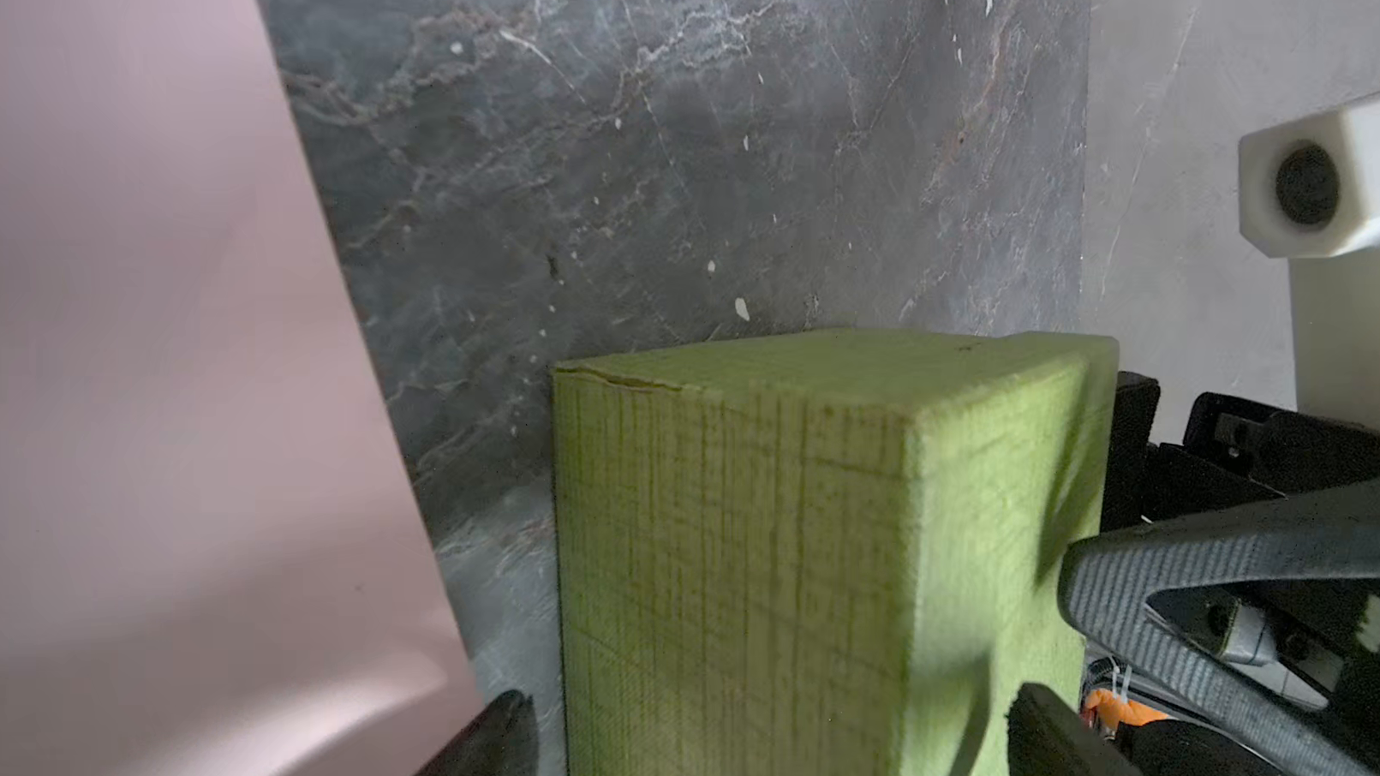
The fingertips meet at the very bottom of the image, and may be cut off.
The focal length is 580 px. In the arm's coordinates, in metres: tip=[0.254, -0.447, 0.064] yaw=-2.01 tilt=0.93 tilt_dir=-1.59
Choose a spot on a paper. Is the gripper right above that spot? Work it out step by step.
Paper: at (132, 444)
Where the gripper would land: (592, 628)
Error right in the picture ≈ -0.063 m
Error up in the picture ≈ 0.049 m
Picture right, in the arm's axes = (cos(yaw), sin(yaw)) = (cos(-2.01), sin(-2.01)) = (-0.425, -0.905)
Picture up, in the arm's axes = (-sin(yaw), cos(yaw)) = (0.905, -0.425)
Move = error right × picture right + error up × picture up = -0.063 × (-0.425, -0.905) + 0.049 × (0.905, -0.425) = (0.071, 0.036) m
Target = tip + move = (0.254, -0.447) + (0.071, 0.036) = (0.325, -0.411) m
Distance to move = √(0.071² + 0.036²) = 0.080 m
Lined up (within 0.02 m)? 0.080 ≥ 0.02, so no
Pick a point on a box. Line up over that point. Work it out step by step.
Box: at (755, 622)
Where the gripper would land: (592, 628)
Error right in the picture ≈ -0.007 m (as if seen from straight overhead; perspective puts the point's pixel right of the landing spot)
Error up in the picture ≈ 0.022 m
Picture right, in the arm's axes = (cos(yaw), sin(yaw)) = (cos(-2.01), sin(-2.01)) = (-0.425, -0.905)
Picture up, in the arm's axes = (-sin(yaw), cos(yaw)) = (0.905, -0.425)
Move = error right × picture right + error up × picture up = -0.007 × (-0.425, -0.905) + 0.022 × (0.905, -0.425) = (0.023, -0.003) m
Target = tip + move = (0.254, -0.447) + (0.023, -0.003) = (0.277, -0.450) m
Distance to move = √(0.023² + (-0.003)²) = 0.023 m
Lined up to begin with (within 0.02 m)? 0.023 ≥ 0.02, so no
